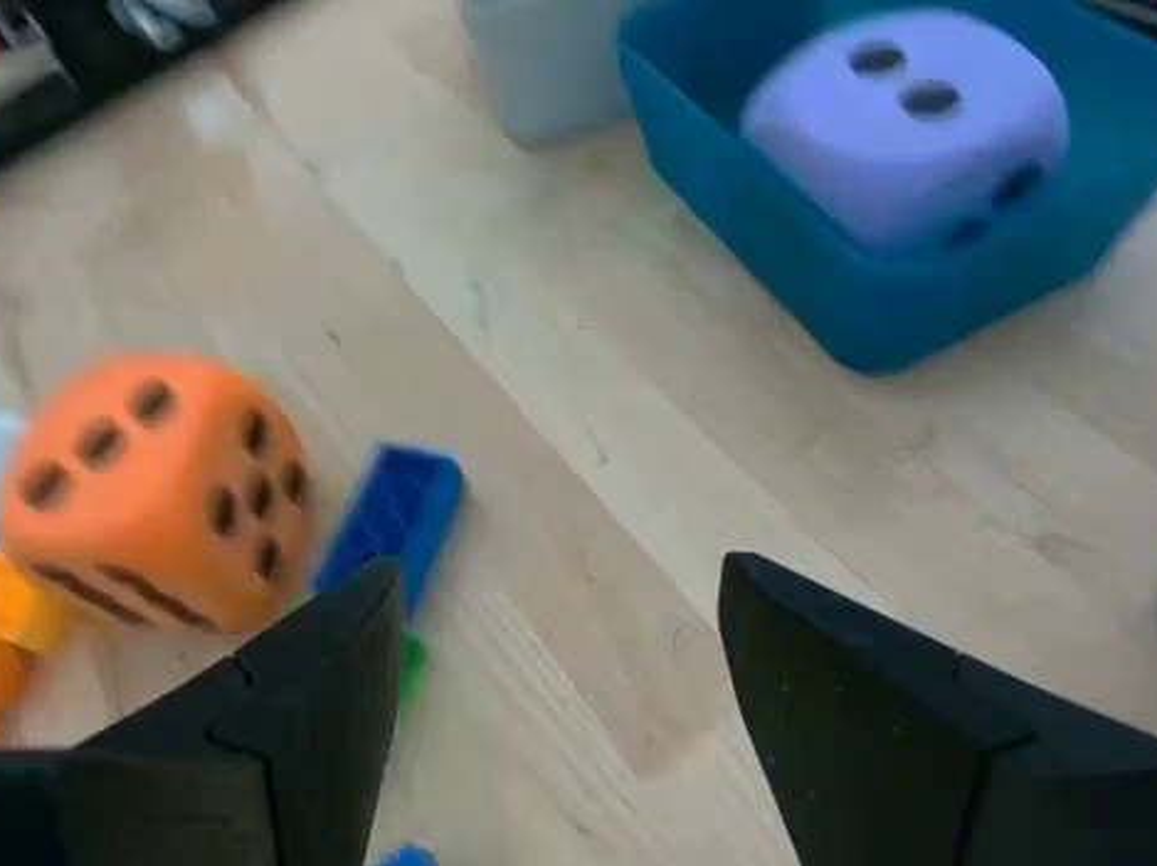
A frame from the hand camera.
the big orange dice at 151,509 real width: 10.4 cm
depth reading for the purple die at 909,119: 24.2 cm
range the big orange dice at 151,509 to the purple die at 909,119: 26.2 cm
